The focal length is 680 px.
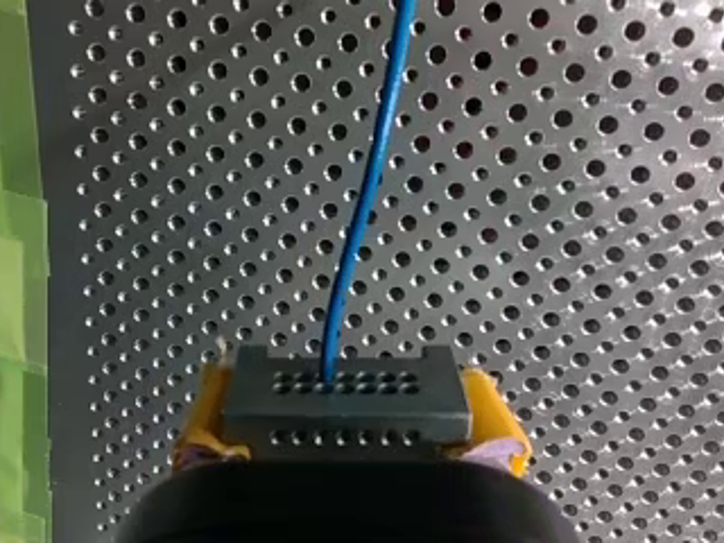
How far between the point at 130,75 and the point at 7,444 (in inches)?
10.33

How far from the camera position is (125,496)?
1.444 ft

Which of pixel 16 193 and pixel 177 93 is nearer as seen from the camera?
pixel 177 93

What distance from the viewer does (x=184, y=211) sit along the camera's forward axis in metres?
0.353

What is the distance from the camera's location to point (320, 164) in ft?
1.100

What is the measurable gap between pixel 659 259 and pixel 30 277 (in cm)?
33.5

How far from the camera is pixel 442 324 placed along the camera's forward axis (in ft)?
1.190

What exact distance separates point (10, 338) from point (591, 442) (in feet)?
1.124

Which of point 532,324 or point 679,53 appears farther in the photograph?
point 532,324

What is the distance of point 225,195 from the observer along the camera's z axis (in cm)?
34.7

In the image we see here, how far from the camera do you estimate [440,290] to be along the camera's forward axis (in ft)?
1.166

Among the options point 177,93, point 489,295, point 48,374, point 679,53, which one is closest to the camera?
point 679,53

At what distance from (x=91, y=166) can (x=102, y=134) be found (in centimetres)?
1.8

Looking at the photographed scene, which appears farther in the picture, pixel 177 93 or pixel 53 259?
pixel 53 259

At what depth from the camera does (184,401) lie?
40.4 centimetres

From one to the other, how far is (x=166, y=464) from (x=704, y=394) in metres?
0.315

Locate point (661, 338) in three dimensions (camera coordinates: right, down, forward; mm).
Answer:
(152, 34, 352)

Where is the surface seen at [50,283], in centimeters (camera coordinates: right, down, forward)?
(-17.7, 0.7, 38.1)

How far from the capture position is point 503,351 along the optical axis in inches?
14.44

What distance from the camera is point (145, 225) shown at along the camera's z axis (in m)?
0.359

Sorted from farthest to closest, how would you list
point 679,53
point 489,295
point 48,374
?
point 48,374, point 489,295, point 679,53

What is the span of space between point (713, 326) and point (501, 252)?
112 mm

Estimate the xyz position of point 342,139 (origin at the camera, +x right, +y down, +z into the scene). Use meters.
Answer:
(-0.009, -0.064, 0.330)
